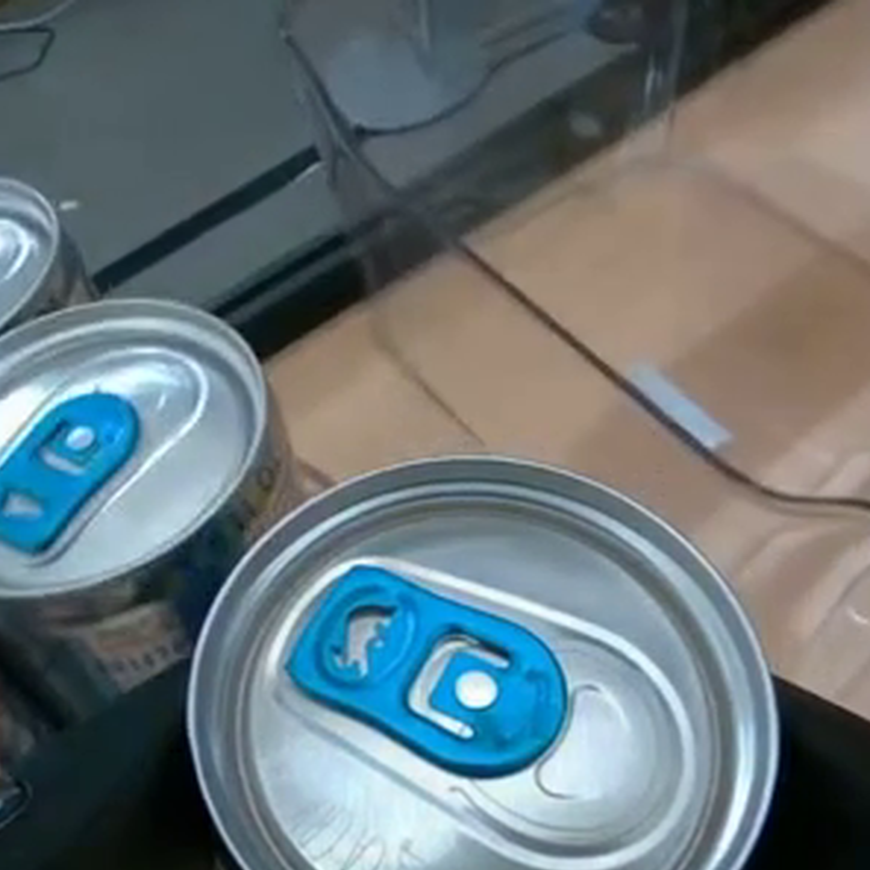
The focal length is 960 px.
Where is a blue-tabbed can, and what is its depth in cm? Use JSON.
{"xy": [480, 736], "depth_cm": 8.3}
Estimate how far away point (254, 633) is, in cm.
9.0
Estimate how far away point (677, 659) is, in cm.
8.7
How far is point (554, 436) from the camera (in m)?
0.293
